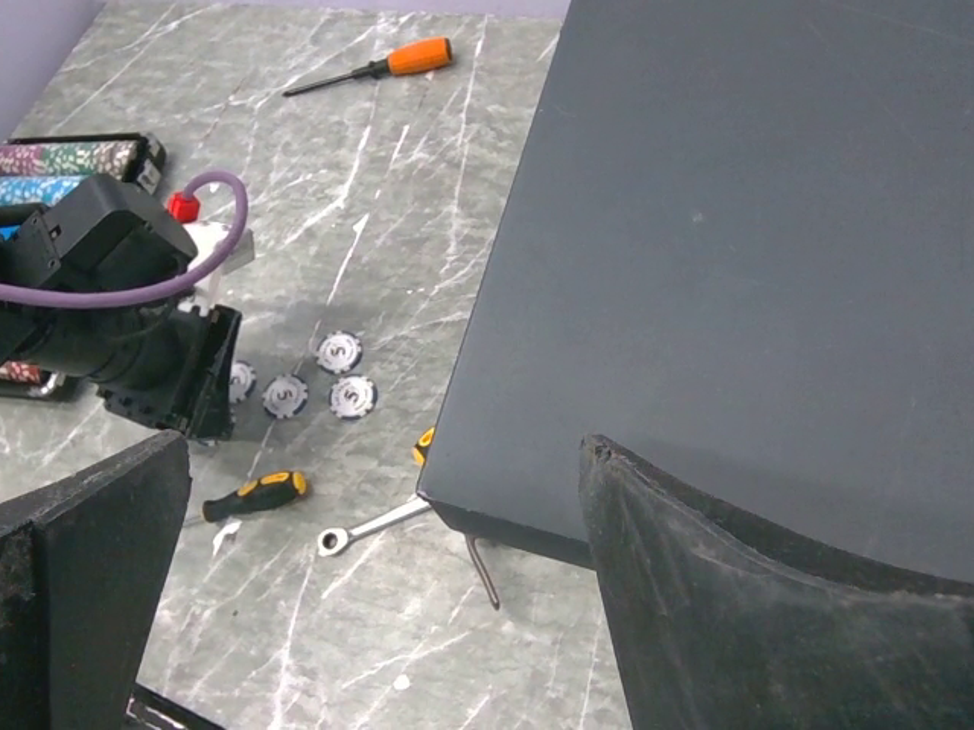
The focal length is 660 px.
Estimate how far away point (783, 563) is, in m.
0.075
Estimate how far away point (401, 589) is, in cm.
46.9
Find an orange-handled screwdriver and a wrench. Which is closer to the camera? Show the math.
Orange-handled screwdriver: pixel (422, 57), depth ≈ 66.8 cm
Wrench: pixel (337, 539), depth ≈ 49.5 cm
Comparison: 49.5 < 66.8
Answer: wrench
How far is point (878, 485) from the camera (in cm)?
14.9
